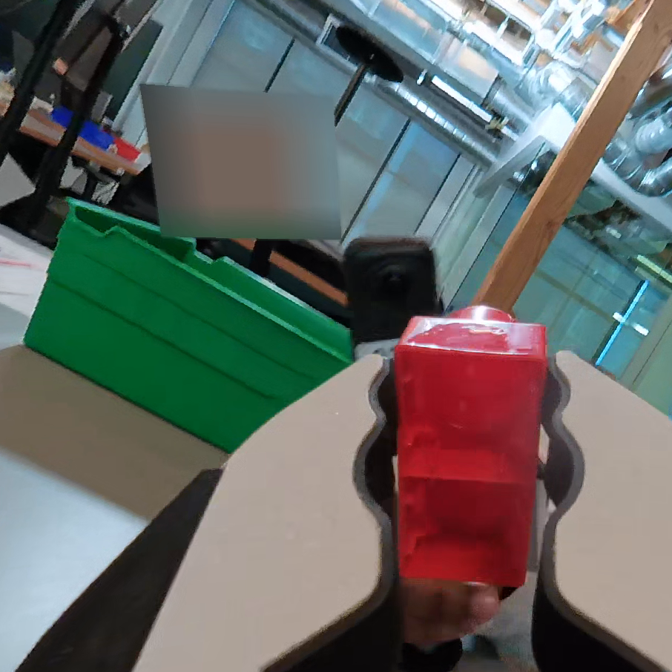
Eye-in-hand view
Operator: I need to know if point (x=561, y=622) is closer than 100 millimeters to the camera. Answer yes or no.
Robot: yes
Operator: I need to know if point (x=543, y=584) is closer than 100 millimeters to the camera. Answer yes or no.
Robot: yes
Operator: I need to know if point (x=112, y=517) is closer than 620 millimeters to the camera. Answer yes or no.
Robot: yes
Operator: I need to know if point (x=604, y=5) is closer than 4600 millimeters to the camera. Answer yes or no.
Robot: yes
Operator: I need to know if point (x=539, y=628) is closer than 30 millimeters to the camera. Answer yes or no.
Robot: no
